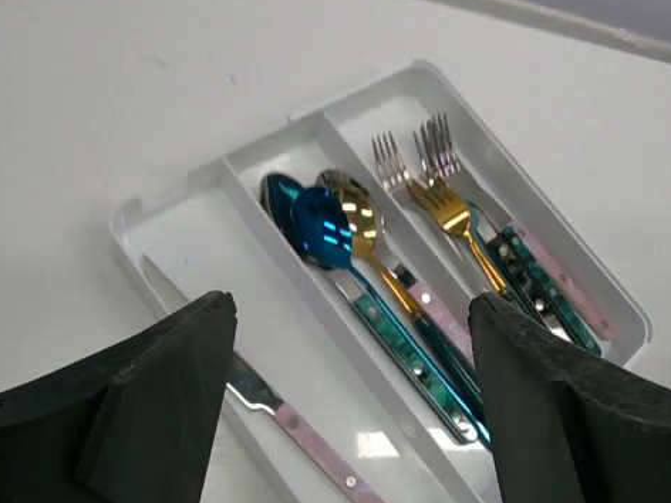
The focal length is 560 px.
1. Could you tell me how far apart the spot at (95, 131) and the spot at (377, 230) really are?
7.7 inches
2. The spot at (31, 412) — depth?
2.9 inches
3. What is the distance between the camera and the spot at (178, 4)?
16.9 inches
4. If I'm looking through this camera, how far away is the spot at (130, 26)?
16.1 inches
